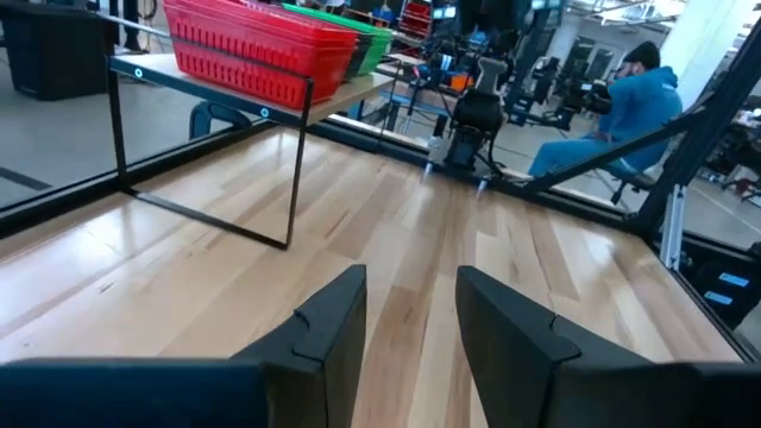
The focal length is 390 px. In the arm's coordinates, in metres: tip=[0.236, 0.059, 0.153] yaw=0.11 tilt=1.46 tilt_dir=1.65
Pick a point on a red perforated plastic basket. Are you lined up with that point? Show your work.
Red perforated plastic basket: pixel (257, 31)
Where the gripper would land if lowered vertically: below the picture
Offset right in the picture ≈ -0.126 m
Offset up in the picture ≈ 0.255 m
Picture right, in the arm's axes = (cos(yaw), sin(yaw)) = (cos(0.11), sin(0.11)) = (0.994, 0.110)
Picture up, in the arm's axes = (-sin(yaw), cos(yaw)) = (-0.110, 0.994)
Move = offset right × picture right + offset up × picture up = -0.126 × (0.994, 0.110) + 0.255 × (-0.110, 0.994) = (-0.153, 0.240) m
New position = tip + move = (0.236, 0.059) + (-0.153, 0.240) = (0.083, 0.299) m
Distance to move = √((-0.153)² + 0.240²) = 0.285 m
Lined up (within 0.02 m)? 0.285 ≥ 0.02, so no
